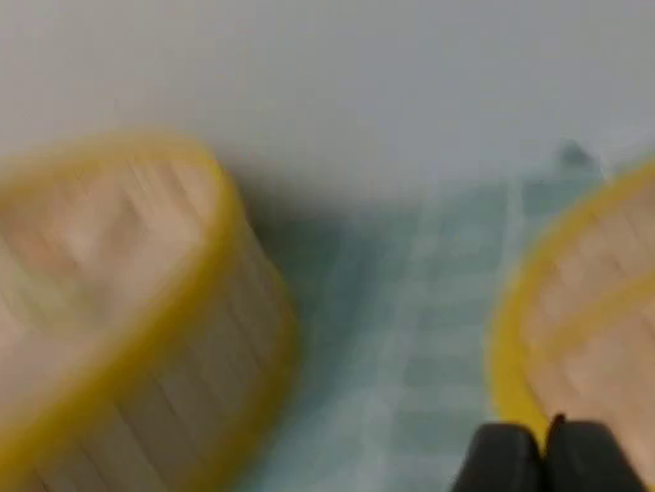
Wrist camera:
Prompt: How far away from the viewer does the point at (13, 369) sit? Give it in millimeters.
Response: 484 millimeters.

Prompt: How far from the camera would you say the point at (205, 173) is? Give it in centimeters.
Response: 54.6 centimeters.

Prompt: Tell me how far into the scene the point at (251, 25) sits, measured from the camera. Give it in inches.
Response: 23.9 inches.

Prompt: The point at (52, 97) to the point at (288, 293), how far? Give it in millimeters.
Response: 206 millimeters.

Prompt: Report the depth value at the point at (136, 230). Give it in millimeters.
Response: 538 millimeters.

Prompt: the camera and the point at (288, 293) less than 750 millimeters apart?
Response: Yes.

